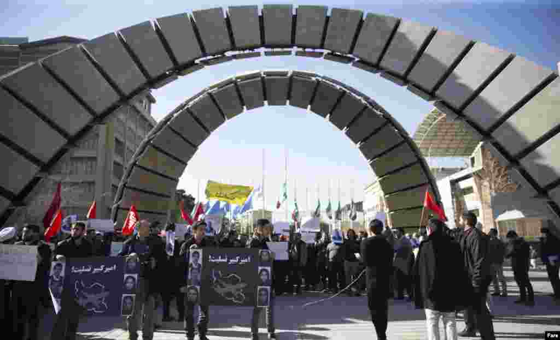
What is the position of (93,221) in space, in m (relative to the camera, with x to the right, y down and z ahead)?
(-7.58, 2.09, 15.61)

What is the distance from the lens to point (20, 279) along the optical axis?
633 cm

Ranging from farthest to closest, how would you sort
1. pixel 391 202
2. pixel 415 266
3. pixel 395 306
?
pixel 391 202 → pixel 395 306 → pixel 415 266

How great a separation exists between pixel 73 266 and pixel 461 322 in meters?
7.88

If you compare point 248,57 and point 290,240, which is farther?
point 290,240

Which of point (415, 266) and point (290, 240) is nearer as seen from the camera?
point (415, 266)

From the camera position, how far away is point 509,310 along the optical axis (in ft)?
32.4

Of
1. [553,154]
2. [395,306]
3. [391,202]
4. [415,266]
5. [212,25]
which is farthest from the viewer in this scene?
[391,202]

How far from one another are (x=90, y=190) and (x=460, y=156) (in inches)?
2365

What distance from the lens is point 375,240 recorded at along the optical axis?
672cm

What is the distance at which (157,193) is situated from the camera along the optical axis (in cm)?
1433

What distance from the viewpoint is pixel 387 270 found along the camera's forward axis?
6656 millimetres

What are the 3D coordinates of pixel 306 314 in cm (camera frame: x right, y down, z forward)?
(67, 369, 979)

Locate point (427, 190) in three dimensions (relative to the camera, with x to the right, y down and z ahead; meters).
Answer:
(4.88, 0.69, 12.70)

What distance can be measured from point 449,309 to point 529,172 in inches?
163

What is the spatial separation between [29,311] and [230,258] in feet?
12.0

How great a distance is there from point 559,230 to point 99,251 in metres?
12.7

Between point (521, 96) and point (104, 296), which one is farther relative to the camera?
point (521, 96)

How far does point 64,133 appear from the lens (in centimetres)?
845

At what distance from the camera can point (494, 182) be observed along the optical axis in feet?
147

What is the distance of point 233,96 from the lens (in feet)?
46.2

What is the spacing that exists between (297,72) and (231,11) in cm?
511

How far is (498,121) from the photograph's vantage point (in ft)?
26.8
